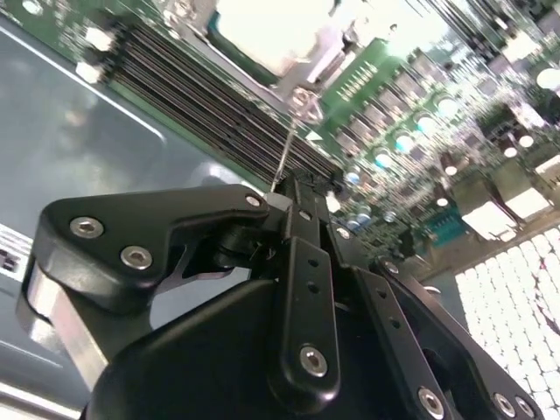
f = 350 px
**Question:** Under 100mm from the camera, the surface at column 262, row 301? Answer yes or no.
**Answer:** Yes

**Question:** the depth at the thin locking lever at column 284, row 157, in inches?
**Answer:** 8.0in

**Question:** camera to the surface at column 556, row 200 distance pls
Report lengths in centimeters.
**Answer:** 17.0cm

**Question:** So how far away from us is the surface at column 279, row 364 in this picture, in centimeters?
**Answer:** 6.0cm

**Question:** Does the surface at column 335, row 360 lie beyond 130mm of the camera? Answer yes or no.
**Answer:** No

